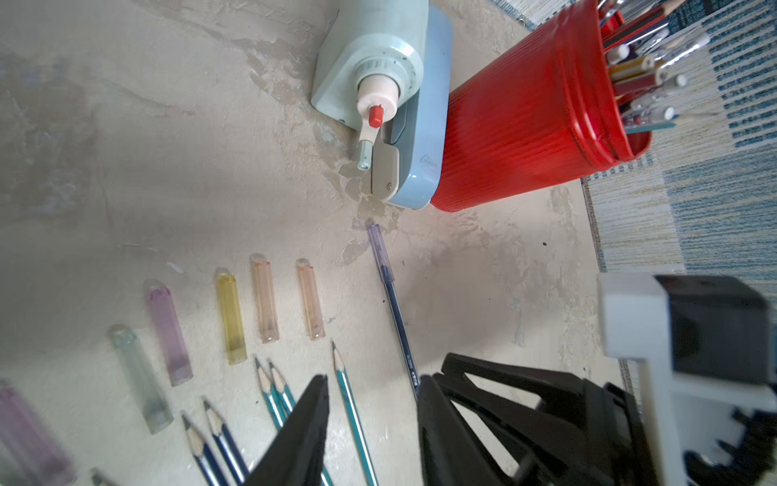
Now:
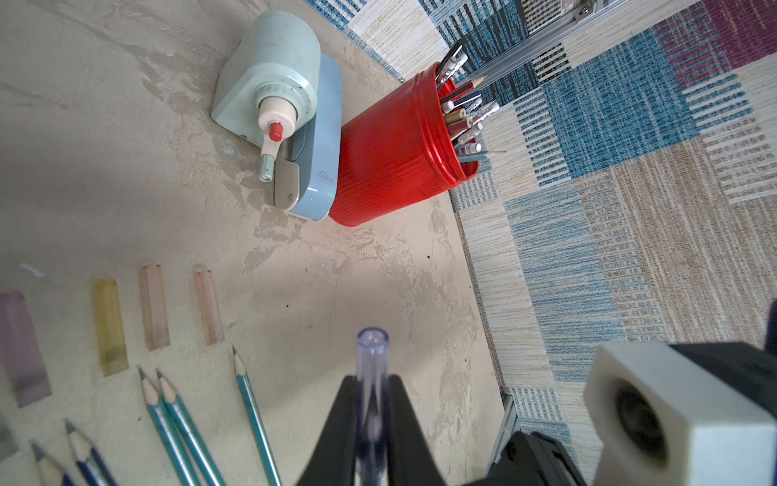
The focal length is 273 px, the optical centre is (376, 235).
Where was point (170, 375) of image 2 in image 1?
[280, 365]
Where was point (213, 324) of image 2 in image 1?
[315, 318]
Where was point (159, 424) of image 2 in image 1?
[272, 410]
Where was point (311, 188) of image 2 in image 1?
[412, 175]
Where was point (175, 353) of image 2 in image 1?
[283, 345]
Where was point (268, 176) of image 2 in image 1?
[367, 164]
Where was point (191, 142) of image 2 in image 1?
[293, 133]
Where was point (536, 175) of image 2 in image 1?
[731, 131]
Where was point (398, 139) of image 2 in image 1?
[527, 109]
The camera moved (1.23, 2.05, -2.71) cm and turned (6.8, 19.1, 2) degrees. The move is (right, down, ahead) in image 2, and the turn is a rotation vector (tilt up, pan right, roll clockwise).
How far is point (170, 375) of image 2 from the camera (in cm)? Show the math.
Same point in image 1: (280, 365)
Lens distortion: small, but non-square pixels can throw off triangulation
Depth by eye ≈ 15.9 cm
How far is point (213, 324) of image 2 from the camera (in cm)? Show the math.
Same point in image 1: (315, 318)
Lens distortion: small
With the camera's turn undone = (315, 318) rotated by (-6.8, -19.1, -2) degrees = (206, 375)
Shift in y = 375 - 324 = 51 px
Pixels from centre = 375 - 235 = 140 px
Depth = (focal length * move down - pixels from centre * move ahead) / shift = (273 * 2.05 - 140 * (-2.71)) / 51 = (559.65 - (-379.4)) / 51 = 939.05 / 51 = 18.4 cm
